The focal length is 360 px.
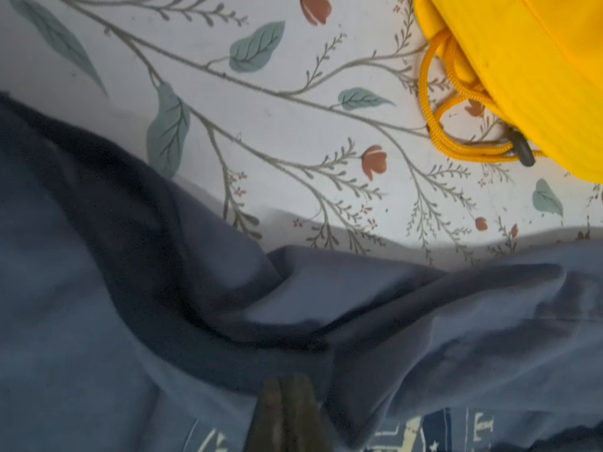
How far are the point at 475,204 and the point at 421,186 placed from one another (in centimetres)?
3.6

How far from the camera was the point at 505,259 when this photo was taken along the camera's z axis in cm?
20.2

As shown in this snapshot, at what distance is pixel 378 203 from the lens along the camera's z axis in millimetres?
176

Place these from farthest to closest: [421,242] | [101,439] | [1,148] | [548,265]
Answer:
[548,265]
[421,242]
[101,439]
[1,148]

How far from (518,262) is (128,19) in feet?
0.725

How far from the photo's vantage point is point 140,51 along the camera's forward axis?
0.440 ft

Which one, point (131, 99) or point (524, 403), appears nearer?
point (131, 99)

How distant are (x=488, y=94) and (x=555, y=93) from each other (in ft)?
0.122

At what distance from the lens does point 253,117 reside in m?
0.152

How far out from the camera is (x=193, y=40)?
0.140 m

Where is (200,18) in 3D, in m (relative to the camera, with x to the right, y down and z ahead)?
(-0.041, -0.079, 0.139)

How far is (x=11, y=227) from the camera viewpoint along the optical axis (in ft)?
0.411

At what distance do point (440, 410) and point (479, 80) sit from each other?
6.35 inches

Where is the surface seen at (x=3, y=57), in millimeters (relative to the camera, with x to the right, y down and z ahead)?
(-104, -55, 120)

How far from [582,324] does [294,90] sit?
201 millimetres

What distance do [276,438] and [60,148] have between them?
11.8cm

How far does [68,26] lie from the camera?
4.93 inches

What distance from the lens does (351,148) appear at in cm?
16.8

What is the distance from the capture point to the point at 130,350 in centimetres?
14.5

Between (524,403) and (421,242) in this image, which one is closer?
(421,242)

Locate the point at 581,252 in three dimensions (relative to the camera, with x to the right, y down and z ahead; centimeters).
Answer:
(16.7, 1.4, 22.0)

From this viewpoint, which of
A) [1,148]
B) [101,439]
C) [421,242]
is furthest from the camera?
[421,242]
